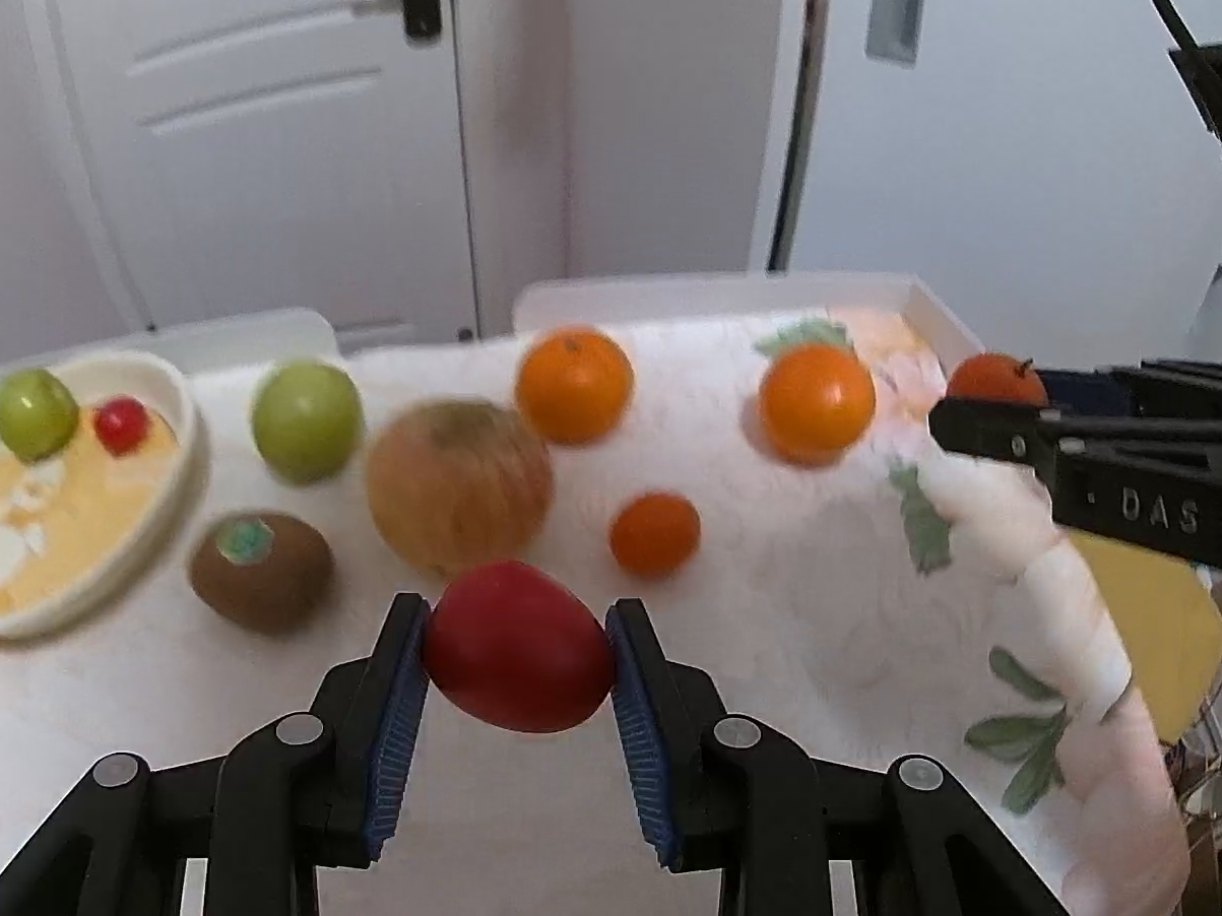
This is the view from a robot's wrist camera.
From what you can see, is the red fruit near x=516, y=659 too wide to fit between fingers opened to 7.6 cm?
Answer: No.
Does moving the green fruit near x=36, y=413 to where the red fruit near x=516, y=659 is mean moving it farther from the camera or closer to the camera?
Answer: Closer.
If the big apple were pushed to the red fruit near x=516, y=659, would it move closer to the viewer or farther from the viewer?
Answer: Closer.
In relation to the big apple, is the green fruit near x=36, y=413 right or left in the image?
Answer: Left.
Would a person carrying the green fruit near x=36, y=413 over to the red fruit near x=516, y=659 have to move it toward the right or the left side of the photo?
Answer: Right.
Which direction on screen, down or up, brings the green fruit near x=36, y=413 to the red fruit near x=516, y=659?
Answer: Down.
